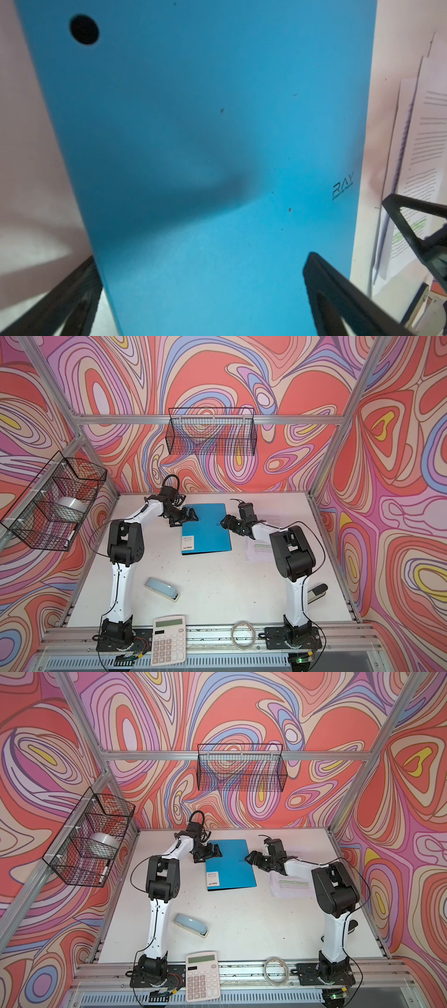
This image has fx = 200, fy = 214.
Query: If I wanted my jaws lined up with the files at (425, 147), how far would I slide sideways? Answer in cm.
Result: 33.1 to the right
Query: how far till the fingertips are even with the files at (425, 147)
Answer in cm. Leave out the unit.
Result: 20.0
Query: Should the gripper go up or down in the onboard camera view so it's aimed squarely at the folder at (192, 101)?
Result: up
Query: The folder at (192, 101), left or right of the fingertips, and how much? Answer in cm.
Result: 0.3 to the left
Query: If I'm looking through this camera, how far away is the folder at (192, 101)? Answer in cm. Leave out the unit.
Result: 9.3
